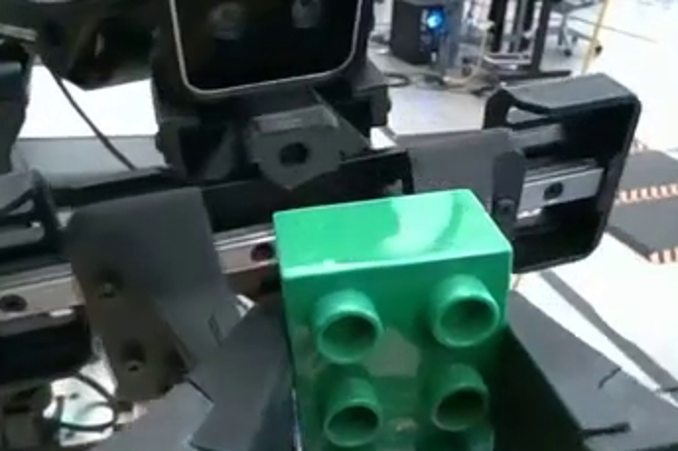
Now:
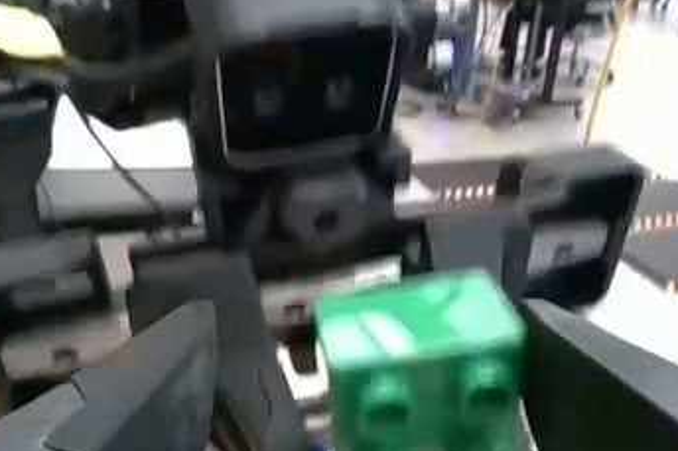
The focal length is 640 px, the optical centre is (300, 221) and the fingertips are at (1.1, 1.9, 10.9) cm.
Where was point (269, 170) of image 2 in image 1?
[231, 99]
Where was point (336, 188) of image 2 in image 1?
[303, 117]
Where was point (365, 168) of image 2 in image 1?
[338, 107]
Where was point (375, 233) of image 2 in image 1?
[350, 168]
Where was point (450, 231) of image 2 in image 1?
[435, 158]
